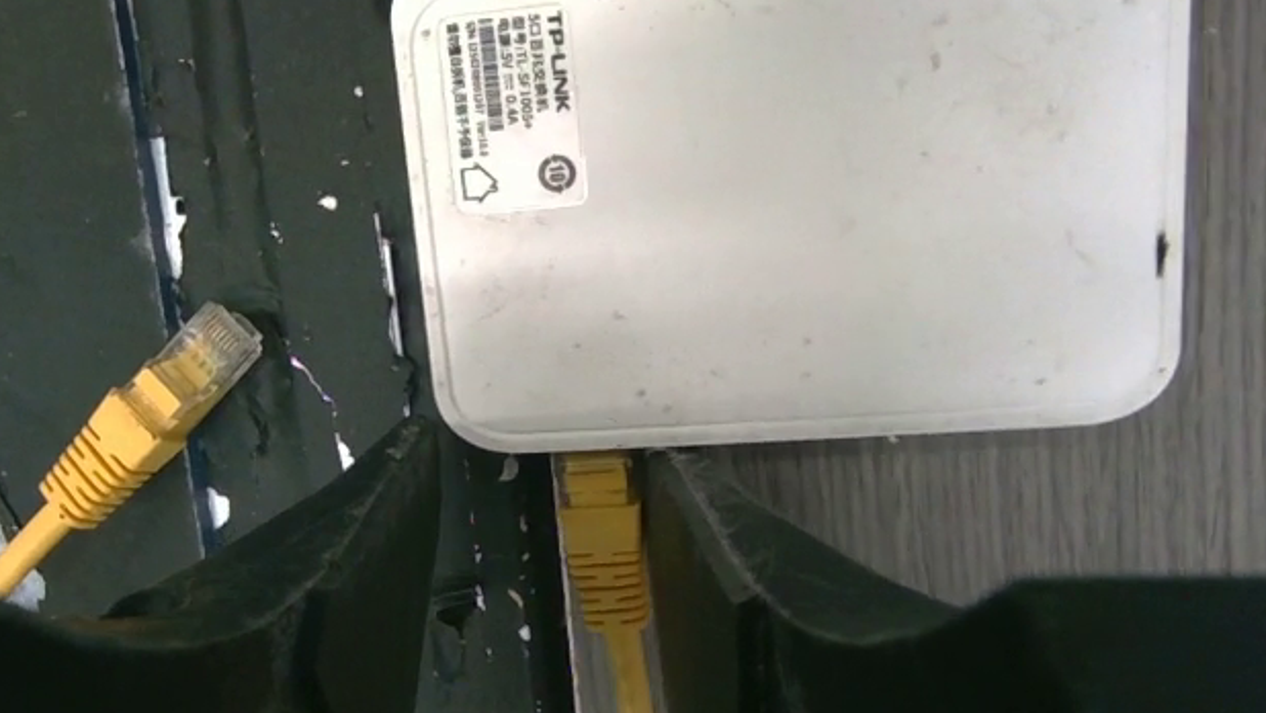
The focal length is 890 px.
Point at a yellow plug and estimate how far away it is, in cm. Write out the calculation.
Position in the image: (142, 423)
Edge pixels: (84, 427), (141, 484)
Span in pixels = sqrt((141 - 84)^2 + (484 - 427)^2) = 81 px
Actual span: about 1.4 cm
Depth = focal length * actual span / span in pixels = 890 * 1.4 / 81 = 15.4 cm
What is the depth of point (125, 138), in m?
0.153
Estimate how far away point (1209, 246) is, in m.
0.134
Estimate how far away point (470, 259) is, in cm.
12.7
